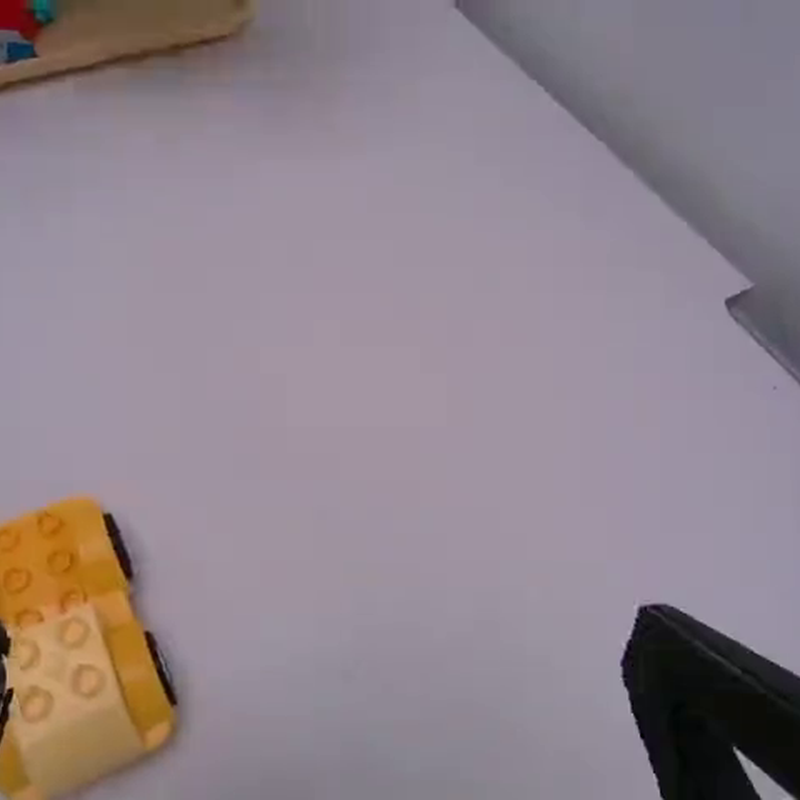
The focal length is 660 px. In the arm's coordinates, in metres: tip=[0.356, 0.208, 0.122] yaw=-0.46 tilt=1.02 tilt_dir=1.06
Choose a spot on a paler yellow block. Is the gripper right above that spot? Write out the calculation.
Paler yellow block: pixel (77, 740)
Spot straight below the gripper: (282, 751)
Error right in the image ≈ -0.062 m
Error up in the image ≈ -0.001 m
Image right, in the arm's axes = (cos(yaw), sin(yaw)) = (cos(-0.46), sin(-0.46)) = (0.896, -0.444)
Image up, in the arm's axes = (-sin(yaw), cos(yaw)) = (0.444, 0.896)
Move = error right * image right + error up * image up = -0.062 * (0.896, -0.444) + (-0.001) * (0.444, 0.896) = (-0.056, 0.027) m
Target = tip + move = (0.356, 0.208) + (-0.056, 0.027) = (0.300, 0.235) m
Distance to move = sqrt((-0.056)^2 + 0.027^2) = 0.062 m
Lined up (within 0.02 m)? 0.062 >= 0.02, so no
